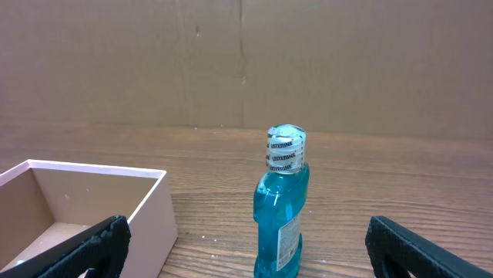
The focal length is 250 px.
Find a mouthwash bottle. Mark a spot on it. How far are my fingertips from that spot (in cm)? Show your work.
Where the fingertips would meet: at (243, 230), depth ~ 9.5 cm
Mouthwash bottle: at (280, 196), depth ~ 19.7 cm
Ahead = object depth - fingertip depth = 19.7 - 9.5 = 10.2 cm
Right of the fingertips ~ 2.8 cm
Down from the fingertips ~ 1.1 cm
Distance = sqrt(ahead**2 + right**2 + down**2) = sqrt(10.2**2 + 2.8**2 + 1.1**2) = 10.6 cm
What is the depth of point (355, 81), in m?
0.546
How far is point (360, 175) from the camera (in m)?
0.445
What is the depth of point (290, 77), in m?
0.565
